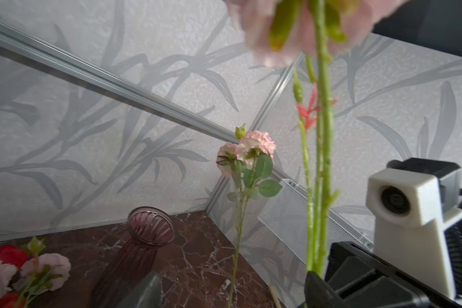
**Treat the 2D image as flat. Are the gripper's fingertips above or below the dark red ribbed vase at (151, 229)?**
Below.

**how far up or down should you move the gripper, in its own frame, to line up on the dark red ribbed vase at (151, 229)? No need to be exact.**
Down: 20 centimeters.

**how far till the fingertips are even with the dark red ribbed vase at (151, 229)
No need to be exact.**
~26 centimeters.

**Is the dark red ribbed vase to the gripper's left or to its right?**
Left.

